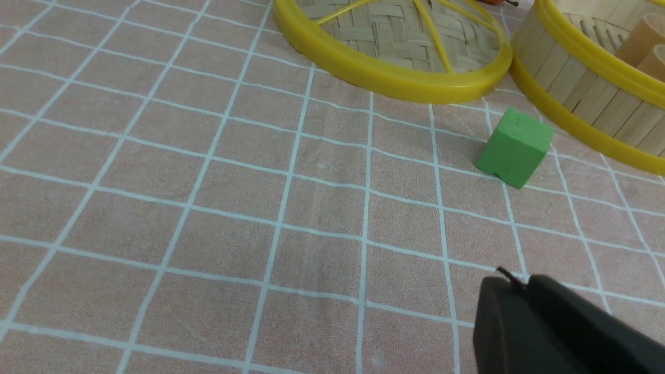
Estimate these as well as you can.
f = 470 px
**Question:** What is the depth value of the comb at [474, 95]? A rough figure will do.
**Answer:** I don't see the comb anywhere in the frame.

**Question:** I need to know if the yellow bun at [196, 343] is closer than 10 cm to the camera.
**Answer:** I can't tell, because I don't see any yellow bun.

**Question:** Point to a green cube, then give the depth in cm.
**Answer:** [514, 147], 31 cm

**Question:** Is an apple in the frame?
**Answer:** no

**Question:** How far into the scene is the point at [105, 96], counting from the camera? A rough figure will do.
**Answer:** 29 cm

